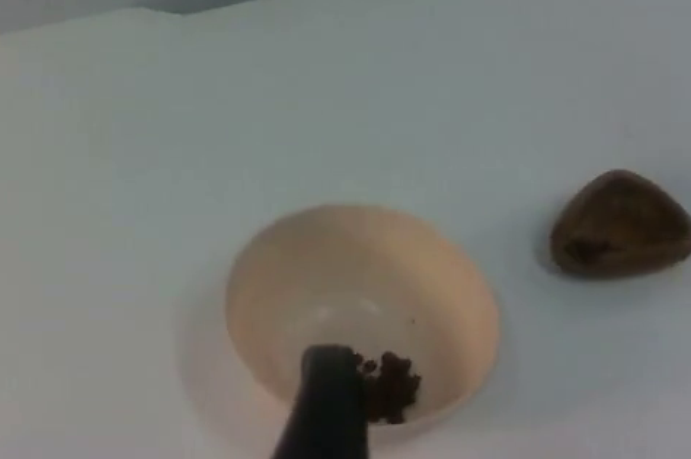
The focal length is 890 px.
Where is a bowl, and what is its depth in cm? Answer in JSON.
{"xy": [365, 279], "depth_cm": 53.7}
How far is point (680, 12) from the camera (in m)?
0.775
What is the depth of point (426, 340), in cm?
51.9
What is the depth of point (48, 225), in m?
0.598
